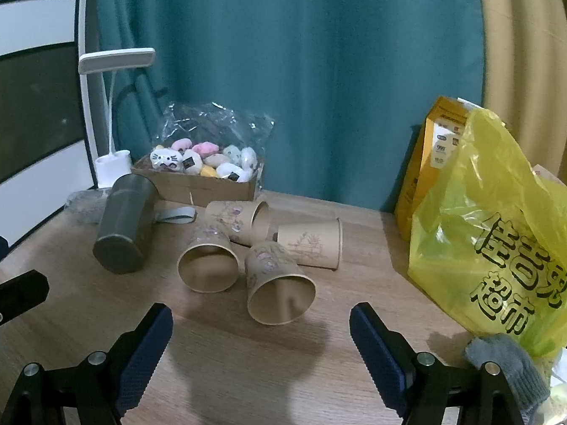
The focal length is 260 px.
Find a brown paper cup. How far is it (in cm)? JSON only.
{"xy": [282, 293], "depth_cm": 33.0}
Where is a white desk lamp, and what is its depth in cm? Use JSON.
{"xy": [116, 164], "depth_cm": 54.9}
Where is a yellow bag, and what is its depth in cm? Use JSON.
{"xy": [483, 263], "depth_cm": 25.5}
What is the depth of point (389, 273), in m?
0.379
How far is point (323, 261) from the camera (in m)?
0.389
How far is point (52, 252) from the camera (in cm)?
37.8
